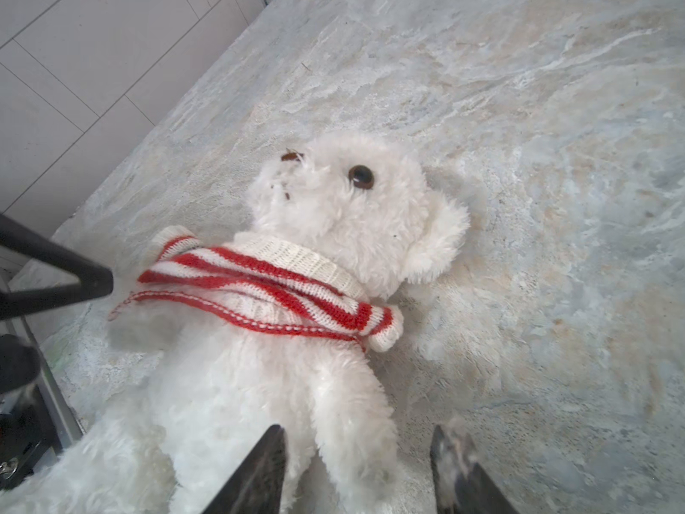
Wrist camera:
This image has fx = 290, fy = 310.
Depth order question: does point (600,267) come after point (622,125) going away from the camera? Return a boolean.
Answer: False
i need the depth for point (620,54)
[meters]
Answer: The depth is 0.259 metres.
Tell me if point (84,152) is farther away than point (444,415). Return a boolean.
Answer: True
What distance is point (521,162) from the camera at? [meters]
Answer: Roughly 0.241 metres from the viewpoint.
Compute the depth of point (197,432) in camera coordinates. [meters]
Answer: Somewhere near 0.144 metres.
